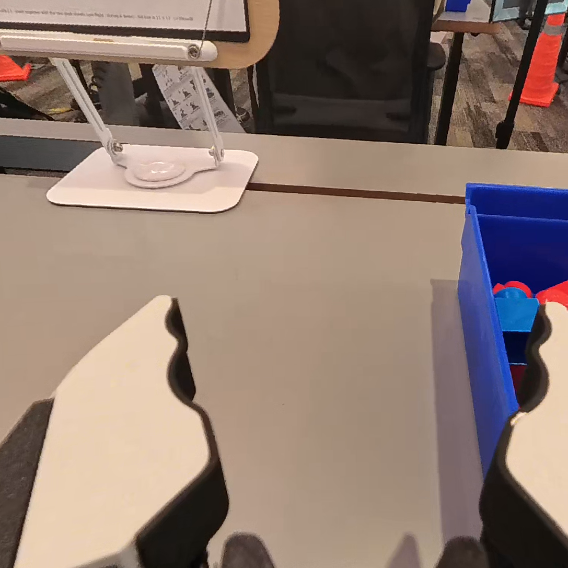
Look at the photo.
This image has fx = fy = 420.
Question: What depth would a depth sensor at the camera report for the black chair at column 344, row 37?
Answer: That's 112.9 centimeters.

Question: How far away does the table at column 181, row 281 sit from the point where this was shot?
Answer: Close to 42.5 centimeters.

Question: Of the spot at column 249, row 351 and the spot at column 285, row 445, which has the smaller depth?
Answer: The spot at column 285, row 445.

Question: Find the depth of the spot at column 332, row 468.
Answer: Approximately 26.1 centimeters.

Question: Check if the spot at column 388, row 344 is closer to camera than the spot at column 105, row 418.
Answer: no

